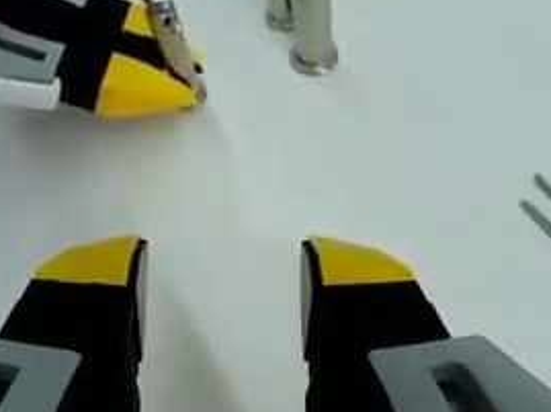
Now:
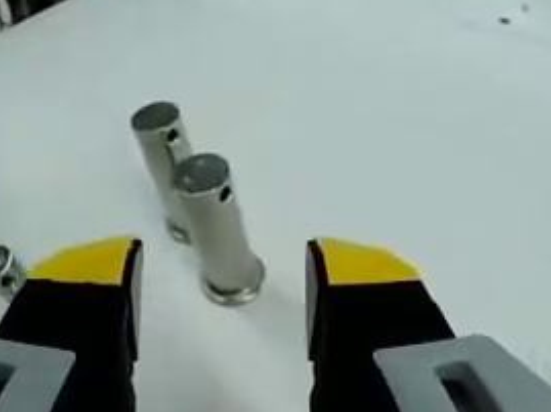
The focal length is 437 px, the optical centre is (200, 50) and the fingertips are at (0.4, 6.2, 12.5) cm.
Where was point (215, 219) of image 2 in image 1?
out of view
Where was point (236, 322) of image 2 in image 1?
[312, 89]
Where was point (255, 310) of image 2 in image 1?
[327, 82]
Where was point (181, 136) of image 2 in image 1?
out of view
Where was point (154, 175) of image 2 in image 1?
out of view
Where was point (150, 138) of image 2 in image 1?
out of view
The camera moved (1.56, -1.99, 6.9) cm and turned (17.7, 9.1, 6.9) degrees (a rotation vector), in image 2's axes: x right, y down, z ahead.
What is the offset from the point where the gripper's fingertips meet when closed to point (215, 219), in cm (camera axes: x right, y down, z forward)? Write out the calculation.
In image 1: out of view, so can't triangulate
Depth by eye ~ 12.8 cm
Right of the camera ~ 0.5 cm
Down from the camera ~ 5.2 cm
From the fingertips = (right, down, depth) - fingertips = (0.5, 5.2, 12.8) - (0.4, 6.2, 12.5) = (0.1, -1.0, 0.3) cm
Between the fingers? yes
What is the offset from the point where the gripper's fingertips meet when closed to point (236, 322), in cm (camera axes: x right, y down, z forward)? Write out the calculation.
In image 1: (312, 89)
Lens distortion: too large to triangulate
Depth by eye ~ 14.1 cm
Right of the camera ~ 1.4 cm
Down from the camera ~ 10.2 cm
From the fingertips = (right, down, depth) - fingertips = (1.4, 10.2, 14.1) - (0.4, 6.2, 12.5) = (1.0, 4.0, 1.6) cm
Between the fingers? no
